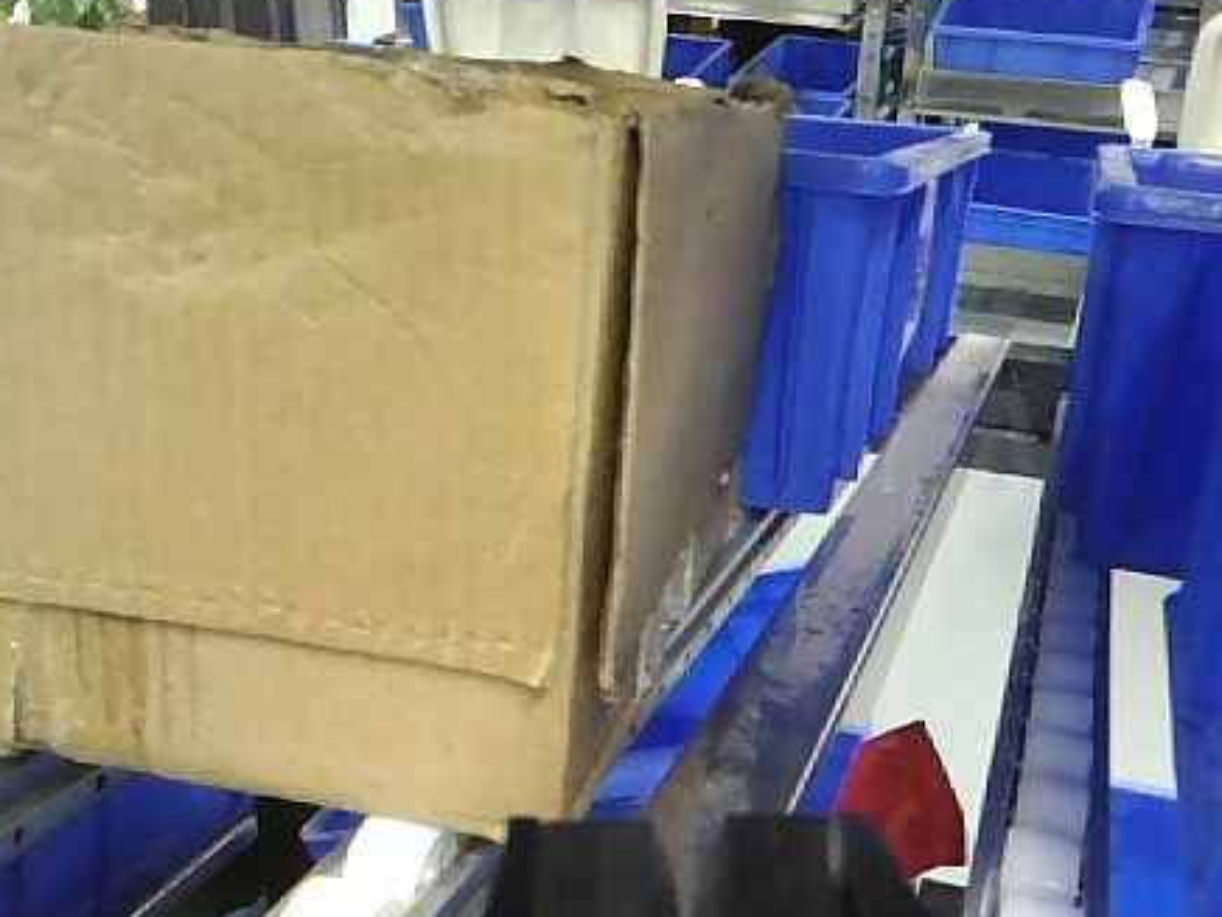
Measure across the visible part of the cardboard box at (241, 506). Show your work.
True span ≈ 20.5 cm
Opposite edges: (213, 782), (288, 48)
Apparent span = √((288 - 213)² + (782 - 48)²) = 738 px
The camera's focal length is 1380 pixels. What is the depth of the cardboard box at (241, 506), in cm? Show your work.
Depth = focal length × true span / apparent span = 1380 × 20.5 / 738 = 38.3 cm
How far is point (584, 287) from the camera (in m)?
0.336
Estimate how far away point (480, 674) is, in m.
0.376
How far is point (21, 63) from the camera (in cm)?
34.2
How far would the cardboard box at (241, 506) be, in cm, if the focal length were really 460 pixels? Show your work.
Depth = focal length × true span / apparent span = 460 × 20.5 / 738 = 12.8 cm
